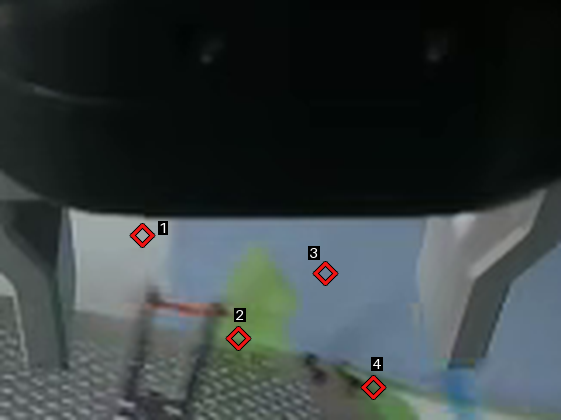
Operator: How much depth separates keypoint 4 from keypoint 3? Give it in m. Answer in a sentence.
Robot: The camera's distance to keypoint 3 is greater than its distance to keypoint 4 by 0.288 meters.
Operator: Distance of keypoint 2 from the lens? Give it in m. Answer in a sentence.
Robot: From the lens, keypoint 2 is about 0.848 meters away.
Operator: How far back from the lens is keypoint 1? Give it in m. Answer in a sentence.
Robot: Relative to the camera, keypoint 1 sits at a depth of 1.150 meters.
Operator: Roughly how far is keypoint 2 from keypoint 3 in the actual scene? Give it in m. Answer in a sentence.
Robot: The straight-line distance between keypoint 2 and keypoint 3 is 0.283 meters.
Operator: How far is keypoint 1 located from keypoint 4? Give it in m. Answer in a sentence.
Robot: Keypoint 4 lies at a distance from keypoint 1 of about 0.408 meters.
